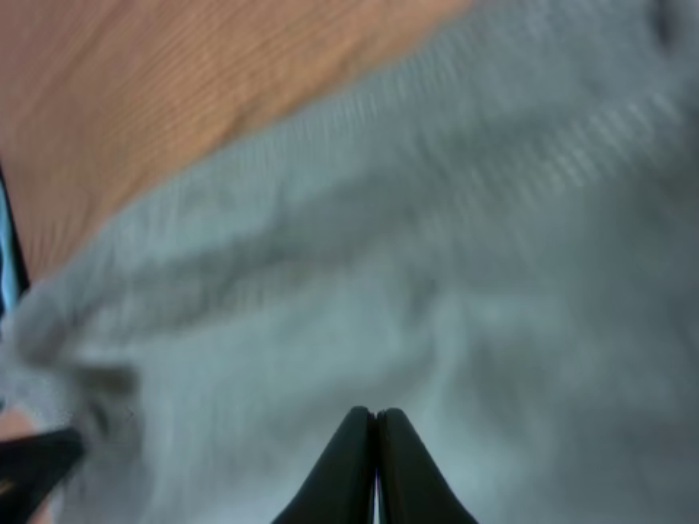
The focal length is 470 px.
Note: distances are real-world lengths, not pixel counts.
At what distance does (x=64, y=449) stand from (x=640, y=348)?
0.903 feet

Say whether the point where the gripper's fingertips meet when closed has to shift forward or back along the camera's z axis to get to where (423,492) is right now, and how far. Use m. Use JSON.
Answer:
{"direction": "back", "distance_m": 0.035}

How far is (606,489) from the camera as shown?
135mm

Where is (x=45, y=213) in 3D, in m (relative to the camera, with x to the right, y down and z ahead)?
(-0.248, -0.040, 0.399)

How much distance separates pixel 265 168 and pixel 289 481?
0.500ft

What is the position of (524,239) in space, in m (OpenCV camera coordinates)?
(0.053, -0.007, 0.139)

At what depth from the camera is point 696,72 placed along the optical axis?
107mm

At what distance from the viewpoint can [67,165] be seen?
35.2 centimetres

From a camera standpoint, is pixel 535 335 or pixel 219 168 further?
pixel 219 168

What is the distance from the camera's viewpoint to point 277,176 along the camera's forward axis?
0.208m

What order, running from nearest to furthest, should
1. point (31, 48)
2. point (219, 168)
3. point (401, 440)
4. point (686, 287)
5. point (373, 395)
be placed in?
point (401, 440) < point (686, 287) < point (373, 395) < point (219, 168) < point (31, 48)

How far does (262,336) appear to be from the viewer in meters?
0.229

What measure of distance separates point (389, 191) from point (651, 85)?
0.086 meters

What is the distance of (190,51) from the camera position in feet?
0.769

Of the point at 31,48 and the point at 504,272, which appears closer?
the point at 504,272

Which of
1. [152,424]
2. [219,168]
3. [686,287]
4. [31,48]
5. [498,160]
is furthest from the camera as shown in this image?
[31,48]

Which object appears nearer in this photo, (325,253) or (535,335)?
(535,335)

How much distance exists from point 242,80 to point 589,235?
16.1 cm

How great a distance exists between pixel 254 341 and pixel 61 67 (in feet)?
0.817

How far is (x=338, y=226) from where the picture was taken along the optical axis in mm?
189

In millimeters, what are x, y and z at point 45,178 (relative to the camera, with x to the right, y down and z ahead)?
(-241, -67, 386)

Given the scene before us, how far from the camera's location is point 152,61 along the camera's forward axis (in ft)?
0.847

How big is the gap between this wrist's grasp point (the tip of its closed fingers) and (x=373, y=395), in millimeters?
97

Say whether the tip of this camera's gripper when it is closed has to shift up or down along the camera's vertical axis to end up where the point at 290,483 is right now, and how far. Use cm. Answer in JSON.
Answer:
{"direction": "down", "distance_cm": 7.5}

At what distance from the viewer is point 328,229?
0.634ft

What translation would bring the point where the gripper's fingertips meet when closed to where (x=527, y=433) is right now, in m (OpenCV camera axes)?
(0.053, 0.021, 0.054)

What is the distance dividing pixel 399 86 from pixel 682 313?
0.360 ft
